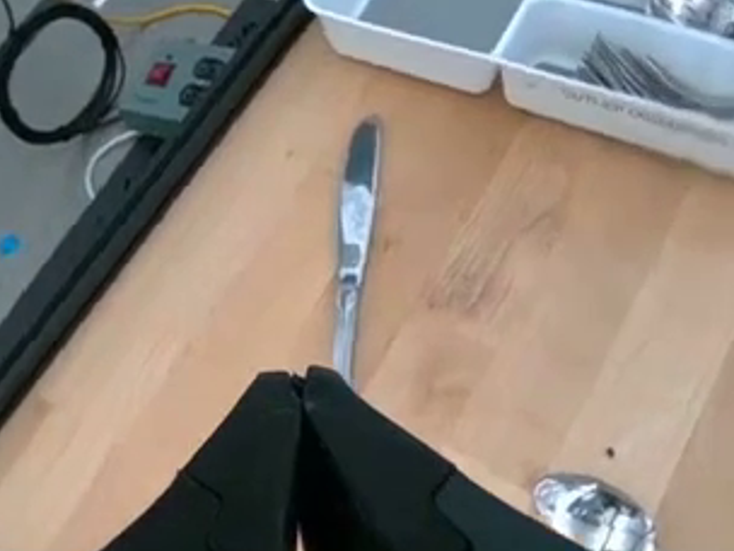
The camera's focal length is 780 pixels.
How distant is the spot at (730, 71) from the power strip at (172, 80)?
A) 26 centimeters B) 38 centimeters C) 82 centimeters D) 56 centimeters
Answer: D
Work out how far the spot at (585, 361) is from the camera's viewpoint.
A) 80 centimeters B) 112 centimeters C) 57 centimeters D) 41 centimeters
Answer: D
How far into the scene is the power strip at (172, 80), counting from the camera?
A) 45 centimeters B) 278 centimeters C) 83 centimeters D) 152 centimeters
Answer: C
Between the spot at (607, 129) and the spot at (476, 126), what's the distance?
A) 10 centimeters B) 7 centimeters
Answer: B
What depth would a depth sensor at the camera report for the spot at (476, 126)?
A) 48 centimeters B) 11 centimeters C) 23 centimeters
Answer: A
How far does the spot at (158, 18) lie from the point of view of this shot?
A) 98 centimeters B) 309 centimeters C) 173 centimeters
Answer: C
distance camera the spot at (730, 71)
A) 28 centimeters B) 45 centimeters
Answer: B
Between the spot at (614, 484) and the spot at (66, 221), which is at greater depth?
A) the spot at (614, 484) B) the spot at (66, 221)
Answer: B
